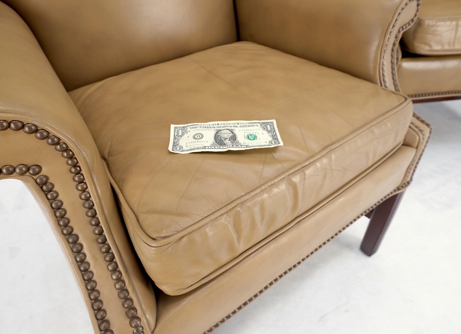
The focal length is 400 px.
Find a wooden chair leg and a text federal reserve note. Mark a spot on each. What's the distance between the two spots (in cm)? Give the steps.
Wooden chair leg: at (380, 224), depth ≈ 78.5 cm
Text federal reserve note: at (223, 136), depth ≈ 55.2 cm
Offset in the image plane ≈ 34.1 cm
Depth offset = 78.5 - 55.2 = 23.3 cm
Straight-line distance = √(offset in the image plane² + depth offset²) = √(34.1² + 23.3²) = 41.3 cm
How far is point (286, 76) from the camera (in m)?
0.696
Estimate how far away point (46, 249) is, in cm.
87.1
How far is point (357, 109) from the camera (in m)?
0.623
